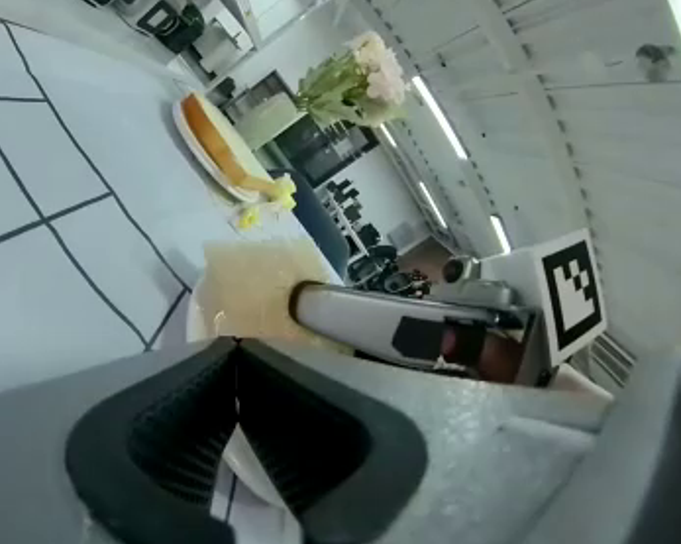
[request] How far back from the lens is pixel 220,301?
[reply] Roughly 15.3 cm.
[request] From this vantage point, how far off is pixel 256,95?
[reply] I'd say 421.3 cm.
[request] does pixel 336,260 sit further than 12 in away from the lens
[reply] yes
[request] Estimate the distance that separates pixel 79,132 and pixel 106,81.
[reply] Best guess: 9.6 cm.
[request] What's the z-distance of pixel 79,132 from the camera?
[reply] 10.9 cm or so.
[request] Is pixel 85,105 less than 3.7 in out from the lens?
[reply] no
